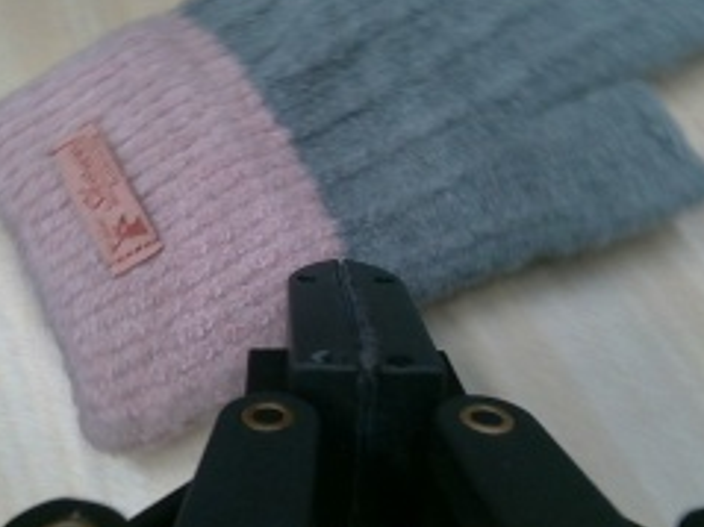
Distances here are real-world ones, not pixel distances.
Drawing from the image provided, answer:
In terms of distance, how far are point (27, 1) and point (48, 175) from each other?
0.199 ft

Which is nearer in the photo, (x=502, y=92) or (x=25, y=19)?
(x=502, y=92)

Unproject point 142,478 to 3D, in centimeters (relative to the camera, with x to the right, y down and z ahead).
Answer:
(-3.8, 3.9, 11.2)

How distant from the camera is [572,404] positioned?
11.5cm

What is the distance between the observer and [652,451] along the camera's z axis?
0.112m

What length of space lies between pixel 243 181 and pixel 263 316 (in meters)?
0.031

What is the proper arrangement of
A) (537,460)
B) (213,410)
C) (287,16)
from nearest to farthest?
(537,460) → (213,410) → (287,16)

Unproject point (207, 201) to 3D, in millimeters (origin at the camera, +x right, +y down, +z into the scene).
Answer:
(-28, -12, 120)

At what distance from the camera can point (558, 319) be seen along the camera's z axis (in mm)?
121

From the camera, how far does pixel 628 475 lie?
11.1 centimetres

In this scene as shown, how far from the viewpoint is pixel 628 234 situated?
125 mm

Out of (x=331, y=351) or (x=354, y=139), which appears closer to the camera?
(x=331, y=351)

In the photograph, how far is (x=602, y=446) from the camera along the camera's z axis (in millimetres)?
113

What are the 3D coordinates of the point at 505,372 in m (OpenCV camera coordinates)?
(0.027, 0.019, 0.117)

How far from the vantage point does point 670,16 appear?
13.0 centimetres

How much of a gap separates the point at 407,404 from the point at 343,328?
13mm

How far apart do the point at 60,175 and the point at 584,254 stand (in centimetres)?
10.4

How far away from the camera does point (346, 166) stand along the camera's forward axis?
0.124 meters

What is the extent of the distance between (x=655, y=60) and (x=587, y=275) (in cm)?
4.3

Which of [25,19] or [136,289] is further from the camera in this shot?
[25,19]

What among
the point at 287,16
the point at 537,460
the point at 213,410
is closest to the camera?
the point at 537,460

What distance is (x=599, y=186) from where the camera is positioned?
0.120 metres

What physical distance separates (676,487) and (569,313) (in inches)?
1.27
